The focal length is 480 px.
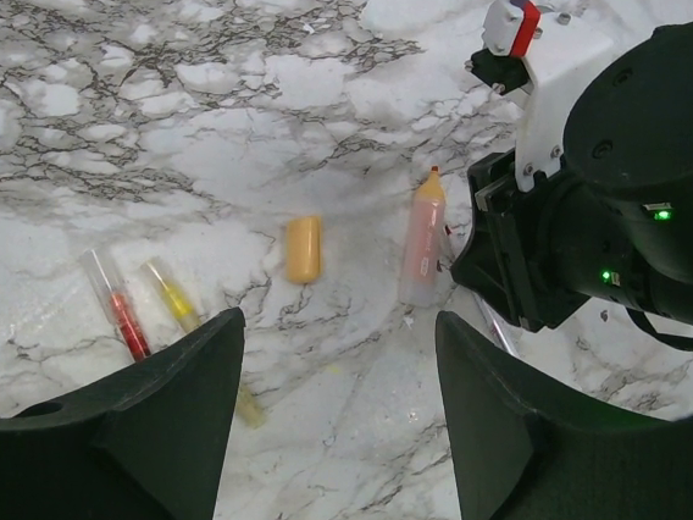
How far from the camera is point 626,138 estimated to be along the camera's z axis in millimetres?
133

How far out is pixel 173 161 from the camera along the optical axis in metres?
0.308

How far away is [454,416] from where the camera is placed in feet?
0.381

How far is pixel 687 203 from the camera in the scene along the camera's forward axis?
0.402 ft

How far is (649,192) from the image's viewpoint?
0.124m

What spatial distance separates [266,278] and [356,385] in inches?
3.62

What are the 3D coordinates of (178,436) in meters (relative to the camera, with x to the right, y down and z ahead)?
(-0.033, 0.035, 0.096)

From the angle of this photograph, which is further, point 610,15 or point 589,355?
point 610,15

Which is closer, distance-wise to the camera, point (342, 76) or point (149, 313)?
point (149, 313)

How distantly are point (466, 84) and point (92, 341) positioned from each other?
32.3 cm

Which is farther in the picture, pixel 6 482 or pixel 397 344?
pixel 397 344

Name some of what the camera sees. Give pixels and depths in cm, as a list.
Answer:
- red pen (116,306): 27.8 cm
- yellow cap (301,249): 30.3 cm

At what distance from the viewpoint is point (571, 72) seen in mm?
201

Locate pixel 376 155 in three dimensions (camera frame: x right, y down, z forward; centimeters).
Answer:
(2.2, -7.6, 34.7)

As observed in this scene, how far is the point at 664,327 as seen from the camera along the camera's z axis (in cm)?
23.7

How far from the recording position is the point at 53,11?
30.3 centimetres

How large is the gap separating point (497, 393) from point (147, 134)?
0.952 ft

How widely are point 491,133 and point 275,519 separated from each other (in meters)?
0.316
